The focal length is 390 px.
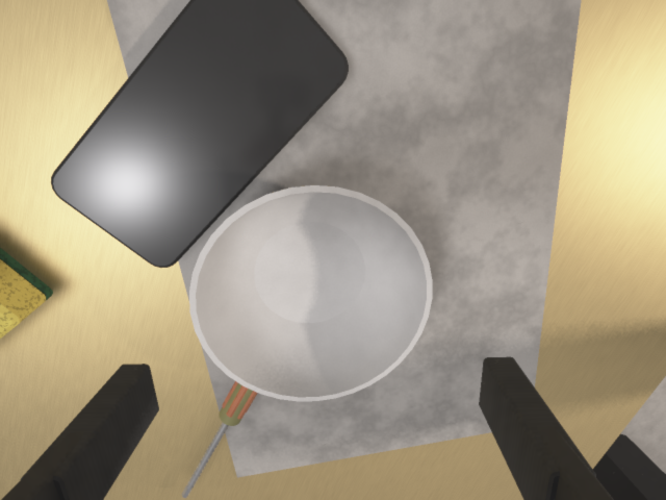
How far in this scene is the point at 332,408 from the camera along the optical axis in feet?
0.898

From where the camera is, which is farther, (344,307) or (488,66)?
(344,307)

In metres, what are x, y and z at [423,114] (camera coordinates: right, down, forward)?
(0.048, -0.073, 0.207)

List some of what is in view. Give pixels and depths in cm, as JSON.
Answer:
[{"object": "screwdriver", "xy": [229, 418], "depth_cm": 24.6}, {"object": "bowl", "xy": [310, 293], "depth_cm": 23.4}, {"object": "phone", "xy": [199, 122], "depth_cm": 18.8}]

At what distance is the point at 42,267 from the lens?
21.5 cm

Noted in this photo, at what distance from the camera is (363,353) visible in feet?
0.755

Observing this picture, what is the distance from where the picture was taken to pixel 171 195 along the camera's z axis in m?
0.199

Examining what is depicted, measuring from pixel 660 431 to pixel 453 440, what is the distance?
1540 mm

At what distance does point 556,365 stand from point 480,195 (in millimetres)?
152

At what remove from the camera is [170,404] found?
0.846 feet

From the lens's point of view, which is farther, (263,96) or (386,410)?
(386,410)

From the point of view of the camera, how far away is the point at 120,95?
0.180 metres

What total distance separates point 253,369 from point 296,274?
0.058 metres

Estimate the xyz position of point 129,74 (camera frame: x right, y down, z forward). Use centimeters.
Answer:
(-9.7, -8.4, 18.5)

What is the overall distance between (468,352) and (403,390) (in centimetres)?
5.3

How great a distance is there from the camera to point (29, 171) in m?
0.196

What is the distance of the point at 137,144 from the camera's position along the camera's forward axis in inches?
7.42
